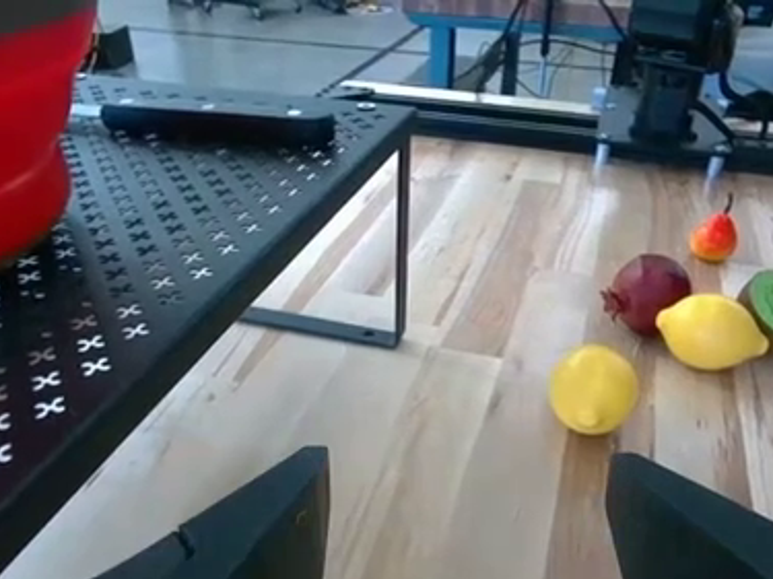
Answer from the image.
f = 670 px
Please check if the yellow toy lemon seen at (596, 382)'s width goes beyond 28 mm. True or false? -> true
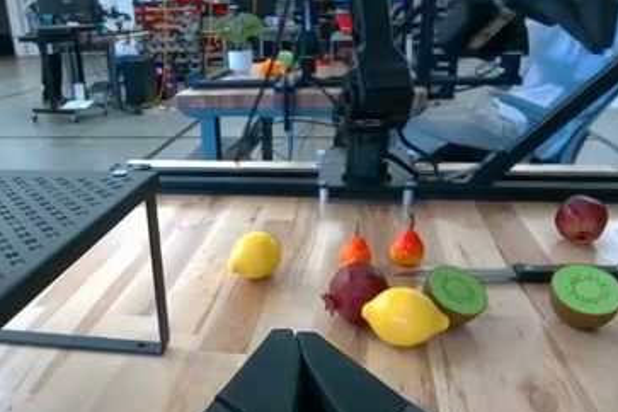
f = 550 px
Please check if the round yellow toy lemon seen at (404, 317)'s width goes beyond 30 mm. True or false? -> true
